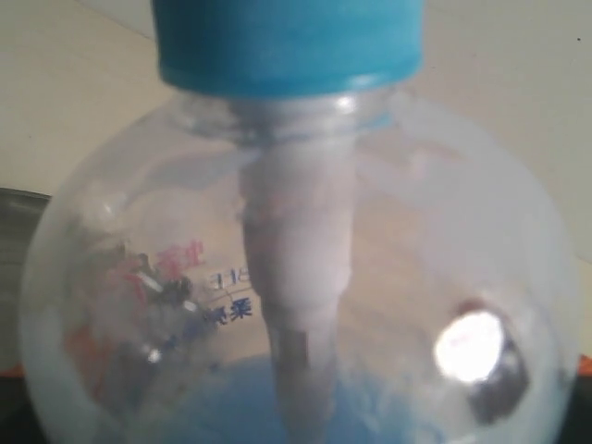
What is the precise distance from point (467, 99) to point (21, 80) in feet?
1.257

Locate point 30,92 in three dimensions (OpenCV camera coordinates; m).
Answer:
(-0.221, -0.093, 0.385)

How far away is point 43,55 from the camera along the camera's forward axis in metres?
0.436

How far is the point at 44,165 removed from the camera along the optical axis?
12.79 inches

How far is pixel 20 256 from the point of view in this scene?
0.254 meters

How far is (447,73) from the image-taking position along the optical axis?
15.43 inches

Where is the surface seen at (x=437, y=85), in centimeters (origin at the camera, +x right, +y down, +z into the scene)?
(12.4, -10.3, 39.9)

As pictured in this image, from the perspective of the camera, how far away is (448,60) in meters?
0.388

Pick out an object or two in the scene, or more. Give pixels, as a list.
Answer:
- soap (230, 408)

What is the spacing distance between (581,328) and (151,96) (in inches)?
16.44

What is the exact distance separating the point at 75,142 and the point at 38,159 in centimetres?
3.2

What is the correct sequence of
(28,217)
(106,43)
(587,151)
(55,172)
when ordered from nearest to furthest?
(28,217)
(55,172)
(587,151)
(106,43)

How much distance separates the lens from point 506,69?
37.2 cm

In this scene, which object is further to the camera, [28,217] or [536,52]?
[536,52]

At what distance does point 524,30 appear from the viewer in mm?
353

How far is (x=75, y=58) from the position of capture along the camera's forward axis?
448mm

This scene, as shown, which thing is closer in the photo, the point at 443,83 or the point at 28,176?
the point at 28,176

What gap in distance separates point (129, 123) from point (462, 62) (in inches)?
11.27
